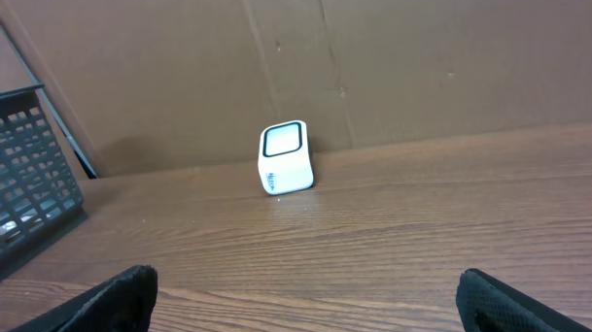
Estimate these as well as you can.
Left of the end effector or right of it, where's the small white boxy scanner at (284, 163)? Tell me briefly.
From what I can see, left.

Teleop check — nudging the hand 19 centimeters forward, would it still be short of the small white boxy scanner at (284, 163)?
Yes

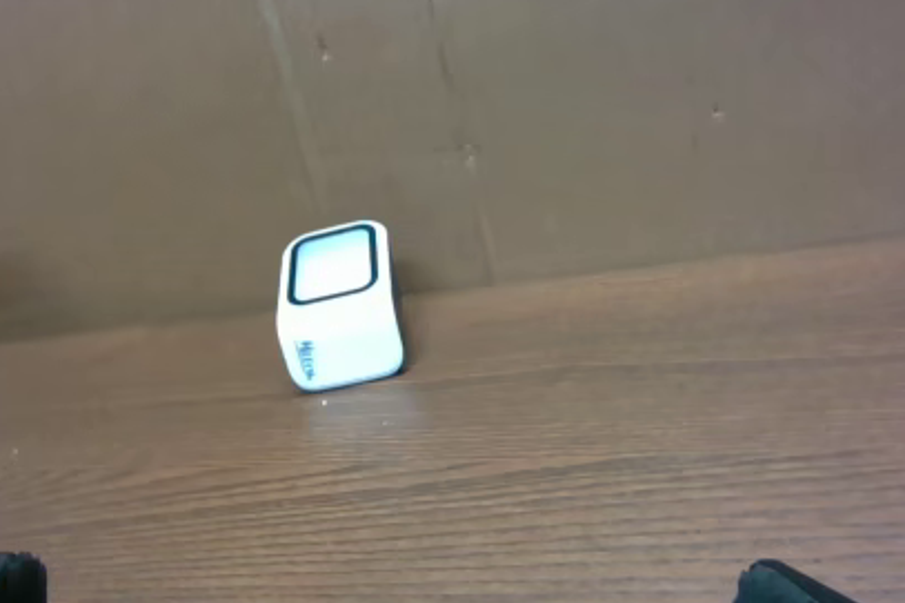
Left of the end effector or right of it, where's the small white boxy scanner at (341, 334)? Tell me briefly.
From what I can see, left.

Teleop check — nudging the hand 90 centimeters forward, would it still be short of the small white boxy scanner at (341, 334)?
No

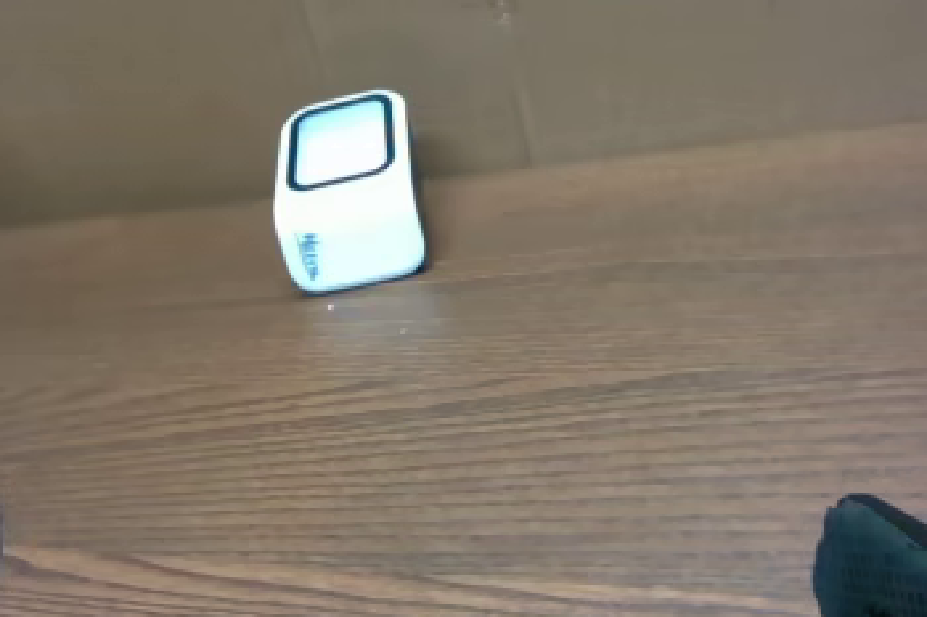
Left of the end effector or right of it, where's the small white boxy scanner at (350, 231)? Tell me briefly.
From what I can see, left.

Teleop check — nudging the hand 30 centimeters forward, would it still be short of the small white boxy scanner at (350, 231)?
Yes

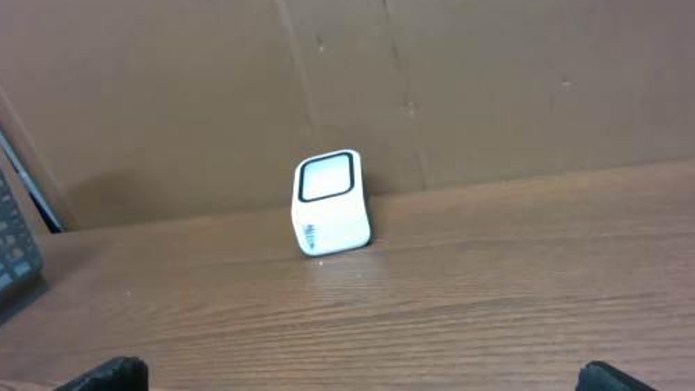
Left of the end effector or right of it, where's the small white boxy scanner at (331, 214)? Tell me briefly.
From what I can see, left.

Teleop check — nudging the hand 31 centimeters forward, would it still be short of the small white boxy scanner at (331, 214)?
Yes

